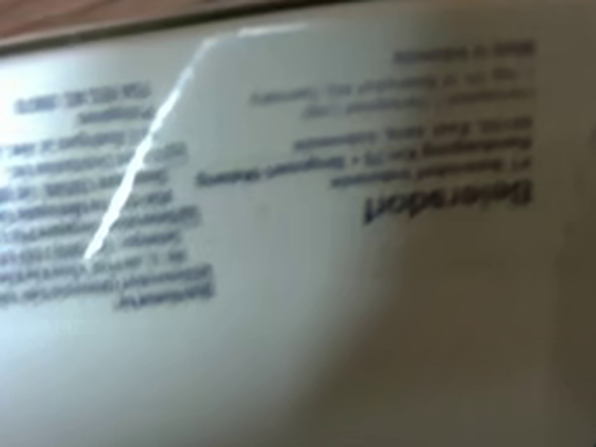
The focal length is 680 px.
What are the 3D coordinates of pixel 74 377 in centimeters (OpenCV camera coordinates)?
(-2.5, 1.7, 7.6)

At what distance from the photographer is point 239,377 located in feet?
0.251

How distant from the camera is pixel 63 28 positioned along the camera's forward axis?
0.098m

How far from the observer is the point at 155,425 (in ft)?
0.254

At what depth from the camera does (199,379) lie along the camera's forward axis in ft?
0.251

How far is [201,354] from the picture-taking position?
7.6cm

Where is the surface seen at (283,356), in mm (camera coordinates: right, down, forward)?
(-2, 15, 76)

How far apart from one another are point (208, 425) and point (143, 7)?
0.185 ft

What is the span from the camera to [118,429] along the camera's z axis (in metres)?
0.077

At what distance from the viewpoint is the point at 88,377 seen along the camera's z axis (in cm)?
7.6

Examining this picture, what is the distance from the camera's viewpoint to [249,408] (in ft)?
0.254

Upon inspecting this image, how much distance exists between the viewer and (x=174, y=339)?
0.075m

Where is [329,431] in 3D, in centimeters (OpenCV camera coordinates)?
(0.4, 2.4, 7.8)
